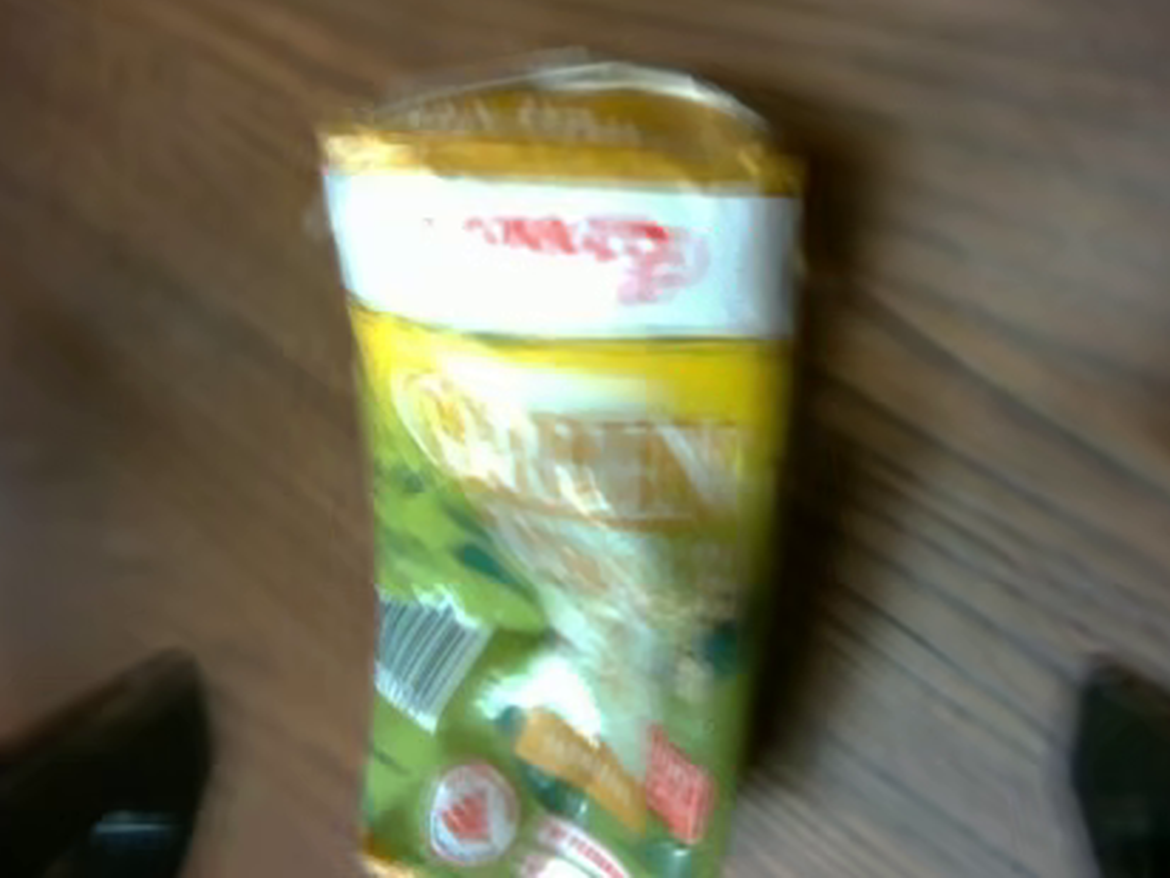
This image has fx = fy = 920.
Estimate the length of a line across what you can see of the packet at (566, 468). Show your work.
Actual size ≈ 5.8 cm
Edge pixels: (372, 468), (777, 468)
Size in the image = 777 - 372 = 405 px
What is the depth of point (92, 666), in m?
0.316
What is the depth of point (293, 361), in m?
0.213
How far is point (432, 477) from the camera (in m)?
0.124
